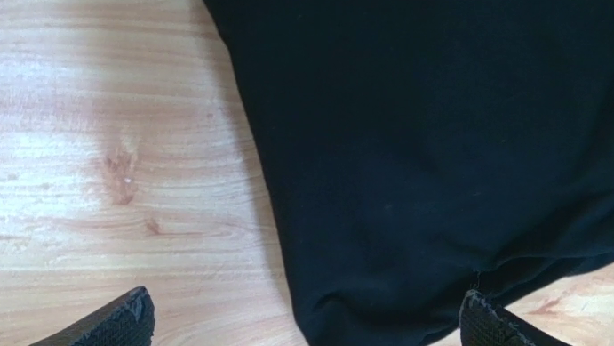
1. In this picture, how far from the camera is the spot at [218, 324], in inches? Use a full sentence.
The distance between the lens and the spot at [218, 324] is 12.0 in.
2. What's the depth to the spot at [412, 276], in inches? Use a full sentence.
In camera coordinates, the spot at [412, 276] has a depth of 12.5 in.
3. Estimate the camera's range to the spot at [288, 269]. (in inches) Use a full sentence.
In camera coordinates, the spot at [288, 269] has a depth of 11.3 in.
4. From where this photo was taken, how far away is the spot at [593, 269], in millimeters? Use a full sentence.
The range from the camera to the spot at [593, 269] is 371 mm.
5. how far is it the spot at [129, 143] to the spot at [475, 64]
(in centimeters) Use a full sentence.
The segment joining the spot at [129, 143] and the spot at [475, 64] has a length of 16.9 cm.
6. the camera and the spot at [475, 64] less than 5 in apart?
no
